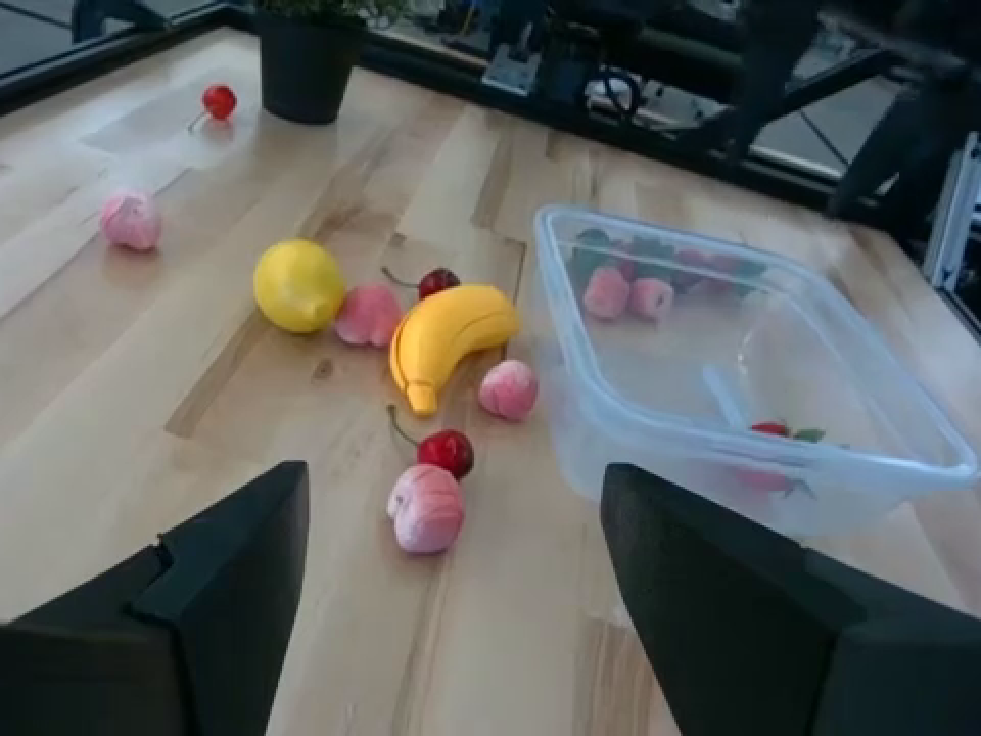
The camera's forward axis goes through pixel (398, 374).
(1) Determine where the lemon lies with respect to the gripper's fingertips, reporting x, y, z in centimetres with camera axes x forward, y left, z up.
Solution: (27.1, 6.7, 7.0)
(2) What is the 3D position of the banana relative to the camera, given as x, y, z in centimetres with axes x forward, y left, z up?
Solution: (39.4, -3.8, 3.3)
